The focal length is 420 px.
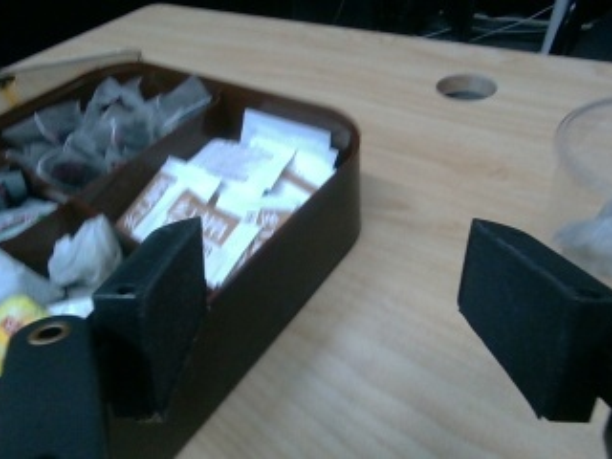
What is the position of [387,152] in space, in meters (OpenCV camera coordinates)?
(0.060, -0.057, 0.310)

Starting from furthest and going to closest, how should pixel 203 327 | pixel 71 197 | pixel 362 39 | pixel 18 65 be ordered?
1. pixel 18 65
2. pixel 362 39
3. pixel 71 197
4. pixel 203 327

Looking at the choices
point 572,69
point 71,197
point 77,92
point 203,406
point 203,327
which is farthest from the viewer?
point 572,69

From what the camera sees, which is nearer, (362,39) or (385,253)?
(385,253)

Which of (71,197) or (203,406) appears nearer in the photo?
(203,406)

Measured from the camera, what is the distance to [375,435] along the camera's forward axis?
17.2cm

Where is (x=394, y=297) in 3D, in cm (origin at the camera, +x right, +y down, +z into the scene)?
(4.6, 3.5, 21.9)

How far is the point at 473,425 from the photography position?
17.0 cm

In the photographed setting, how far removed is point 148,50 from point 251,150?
0.356 m

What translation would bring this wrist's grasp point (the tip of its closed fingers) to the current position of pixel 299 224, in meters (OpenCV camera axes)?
(-0.008, -0.009, 0.072)

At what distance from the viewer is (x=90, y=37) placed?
1.951ft

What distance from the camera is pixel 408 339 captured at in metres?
0.200

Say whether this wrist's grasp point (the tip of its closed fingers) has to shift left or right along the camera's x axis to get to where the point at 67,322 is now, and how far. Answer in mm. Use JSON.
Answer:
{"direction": "left", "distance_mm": 43}

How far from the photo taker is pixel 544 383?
0.074 metres

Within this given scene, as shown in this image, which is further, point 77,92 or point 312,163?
point 77,92

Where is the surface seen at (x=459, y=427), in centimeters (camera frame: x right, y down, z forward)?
(6.3, 8.1, 17.1)

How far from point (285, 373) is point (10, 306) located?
13.0cm

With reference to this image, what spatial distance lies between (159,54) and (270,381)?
1.514ft

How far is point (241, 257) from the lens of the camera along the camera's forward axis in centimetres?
21.3

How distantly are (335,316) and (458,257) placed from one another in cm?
7.7

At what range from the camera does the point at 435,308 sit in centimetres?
21.1

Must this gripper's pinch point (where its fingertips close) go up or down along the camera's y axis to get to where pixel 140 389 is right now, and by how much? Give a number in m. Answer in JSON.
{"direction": "down", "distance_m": 0.021}

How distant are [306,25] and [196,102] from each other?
29.7 cm

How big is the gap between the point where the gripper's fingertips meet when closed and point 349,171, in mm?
100

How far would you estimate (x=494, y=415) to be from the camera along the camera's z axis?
17.2 cm

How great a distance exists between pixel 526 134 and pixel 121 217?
0.286 m

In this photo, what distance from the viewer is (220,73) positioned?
44.8 cm
